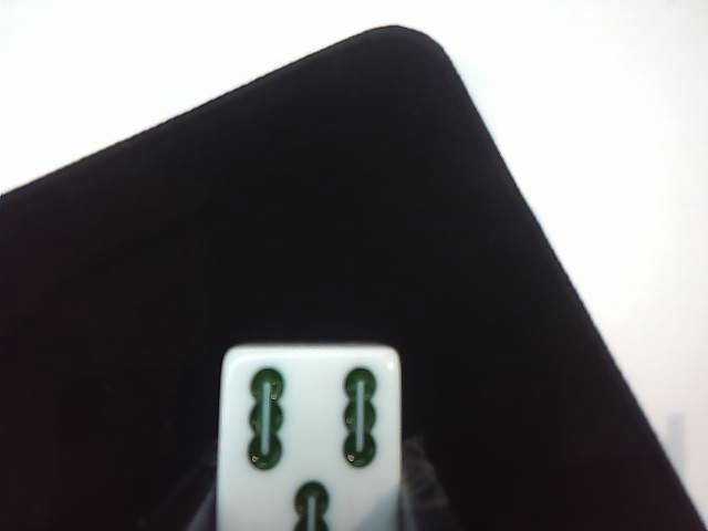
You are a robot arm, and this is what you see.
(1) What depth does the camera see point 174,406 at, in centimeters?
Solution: Approx. 10.9 cm
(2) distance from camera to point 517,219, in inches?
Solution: Approx. 5.0 in
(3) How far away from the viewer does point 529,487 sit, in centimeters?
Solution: Approx. 12.2 cm
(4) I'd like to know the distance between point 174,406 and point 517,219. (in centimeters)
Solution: Approx. 9.2 cm
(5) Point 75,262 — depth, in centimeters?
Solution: Approx. 10.7 cm
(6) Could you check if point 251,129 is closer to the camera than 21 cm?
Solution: Yes
